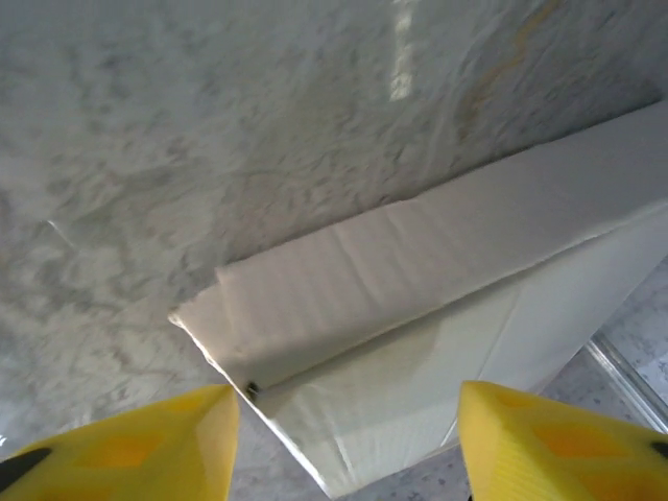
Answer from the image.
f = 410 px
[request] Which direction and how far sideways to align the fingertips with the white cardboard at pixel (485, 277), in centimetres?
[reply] right by 3.0
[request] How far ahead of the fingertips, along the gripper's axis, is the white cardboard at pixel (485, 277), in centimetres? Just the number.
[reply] 0.7
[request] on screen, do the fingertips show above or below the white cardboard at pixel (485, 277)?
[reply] below
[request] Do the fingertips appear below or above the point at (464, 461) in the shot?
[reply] above
